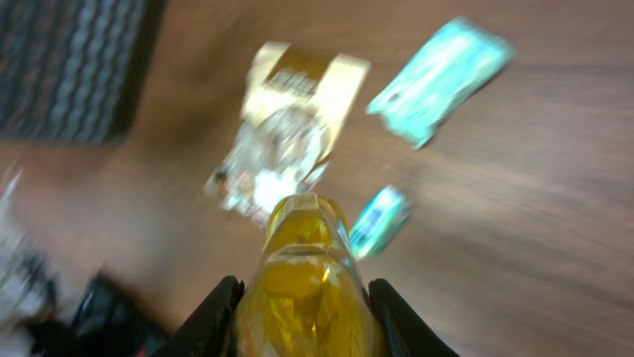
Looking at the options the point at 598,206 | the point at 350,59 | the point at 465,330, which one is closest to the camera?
the point at 598,206

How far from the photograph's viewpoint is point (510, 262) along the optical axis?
301 mm

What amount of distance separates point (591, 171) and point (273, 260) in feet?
1.068

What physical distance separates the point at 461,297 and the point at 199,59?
0.499 metres

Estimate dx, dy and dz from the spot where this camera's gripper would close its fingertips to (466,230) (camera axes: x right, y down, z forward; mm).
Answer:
(153, 19, 226)

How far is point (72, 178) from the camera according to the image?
0.658 metres

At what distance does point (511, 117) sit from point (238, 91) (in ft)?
1.163

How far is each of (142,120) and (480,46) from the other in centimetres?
54.0

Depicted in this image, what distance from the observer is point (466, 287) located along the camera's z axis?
0.316m

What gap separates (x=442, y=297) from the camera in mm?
325

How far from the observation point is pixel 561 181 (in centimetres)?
29.0

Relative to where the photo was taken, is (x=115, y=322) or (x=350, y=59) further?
(x=115, y=322)

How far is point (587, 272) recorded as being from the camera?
27.5 cm

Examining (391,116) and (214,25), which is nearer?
(391,116)

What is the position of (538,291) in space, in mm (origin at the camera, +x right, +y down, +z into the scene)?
(204, 104, 289)

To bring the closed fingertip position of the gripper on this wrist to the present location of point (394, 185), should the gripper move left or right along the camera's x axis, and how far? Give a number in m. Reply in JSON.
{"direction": "right", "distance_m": 0.090}

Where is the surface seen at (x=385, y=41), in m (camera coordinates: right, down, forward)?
(0.085, -0.161, 0.381)

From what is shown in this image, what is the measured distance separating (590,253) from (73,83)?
2.170 ft

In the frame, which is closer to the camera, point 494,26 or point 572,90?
point 572,90

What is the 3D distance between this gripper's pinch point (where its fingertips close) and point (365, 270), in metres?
0.283

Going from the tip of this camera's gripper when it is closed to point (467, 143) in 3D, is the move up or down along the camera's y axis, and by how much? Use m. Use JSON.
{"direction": "up", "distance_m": 0.069}

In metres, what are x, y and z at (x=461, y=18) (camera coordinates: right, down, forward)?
(0.159, -0.171, 0.345)

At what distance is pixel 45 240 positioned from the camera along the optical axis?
2.242 feet

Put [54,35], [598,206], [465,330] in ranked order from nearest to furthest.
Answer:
[598,206], [465,330], [54,35]

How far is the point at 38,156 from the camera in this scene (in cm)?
73.1

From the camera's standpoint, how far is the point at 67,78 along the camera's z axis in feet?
1.524

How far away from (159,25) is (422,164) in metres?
0.525
